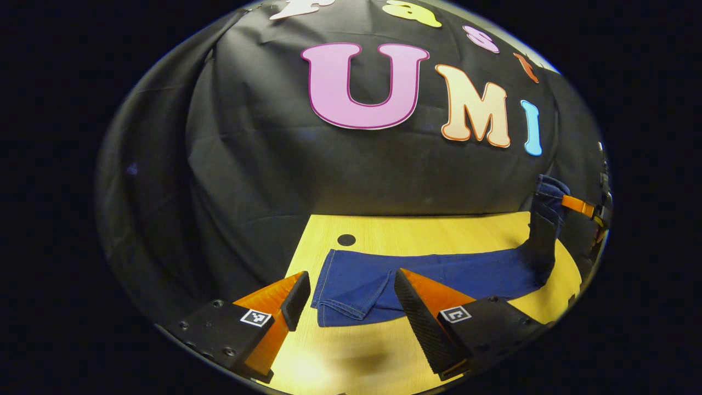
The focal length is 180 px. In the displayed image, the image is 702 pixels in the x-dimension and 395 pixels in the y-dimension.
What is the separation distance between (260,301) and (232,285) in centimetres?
75.1

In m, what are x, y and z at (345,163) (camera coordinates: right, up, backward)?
(-0.017, 0.123, -0.487)

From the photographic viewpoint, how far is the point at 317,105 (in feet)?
1.260

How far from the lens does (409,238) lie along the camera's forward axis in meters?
0.497

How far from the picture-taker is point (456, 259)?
1.279 ft

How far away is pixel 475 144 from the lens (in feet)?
1.409

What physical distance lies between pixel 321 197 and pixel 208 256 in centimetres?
55.4

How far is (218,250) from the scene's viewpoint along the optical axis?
1.791ft

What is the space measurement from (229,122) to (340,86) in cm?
35.2

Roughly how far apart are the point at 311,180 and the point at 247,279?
1.930 ft

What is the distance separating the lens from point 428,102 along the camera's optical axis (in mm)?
368

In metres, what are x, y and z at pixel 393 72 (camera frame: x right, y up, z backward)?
(0.107, 0.375, -0.323)

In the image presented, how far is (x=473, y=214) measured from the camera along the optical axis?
0.602m

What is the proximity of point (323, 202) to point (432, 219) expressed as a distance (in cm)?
39.3

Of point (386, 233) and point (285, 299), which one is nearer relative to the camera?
point (285, 299)

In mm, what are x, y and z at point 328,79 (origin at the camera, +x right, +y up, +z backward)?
(-59, 351, -341)

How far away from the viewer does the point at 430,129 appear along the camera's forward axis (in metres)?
0.410

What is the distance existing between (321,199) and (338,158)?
169 mm

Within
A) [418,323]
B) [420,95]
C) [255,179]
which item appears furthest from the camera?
[255,179]

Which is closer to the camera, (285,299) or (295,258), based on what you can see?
(285,299)

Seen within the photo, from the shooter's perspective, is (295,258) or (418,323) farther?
(295,258)

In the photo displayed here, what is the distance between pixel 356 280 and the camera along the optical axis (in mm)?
359

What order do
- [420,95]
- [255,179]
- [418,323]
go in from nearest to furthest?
[418,323] < [420,95] < [255,179]
